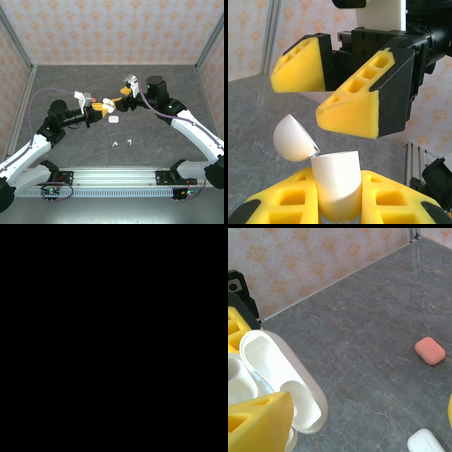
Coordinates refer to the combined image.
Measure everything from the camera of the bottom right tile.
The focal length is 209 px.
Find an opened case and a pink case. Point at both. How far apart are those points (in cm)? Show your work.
Opened case: pixel (269, 378), depth ≈ 10.5 cm
Pink case: pixel (430, 350), depth ≈ 41.6 cm
Difference across the image ≈ 17.4 cm
Depth difference = 41.6 − 10.5 = 31.1 cm
Straight-line distance = √(difference across the image² + depth difference²) = √(17.4² + 31.1²) = 35.6 cm
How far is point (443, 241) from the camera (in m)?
0.72
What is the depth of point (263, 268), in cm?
63.2
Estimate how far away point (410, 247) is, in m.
0.73
